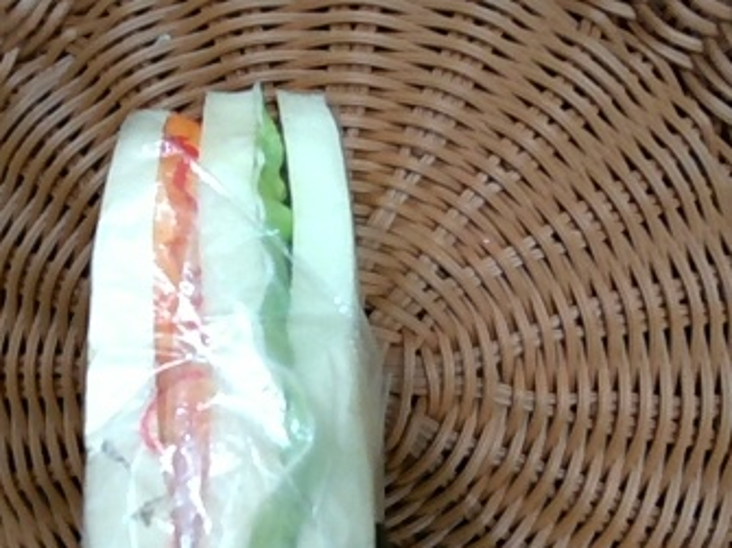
1. Tell me how far it is between the sandwich near (228, 444) and the spot at pixel (612, 228).
About 119 mm.
2. distance from camera to the sandwich near (228, 444)?
About 124 mm.
3. Looking at this photo, what's the depth of the spot at pixel (623, 308)?
About 208 mm.
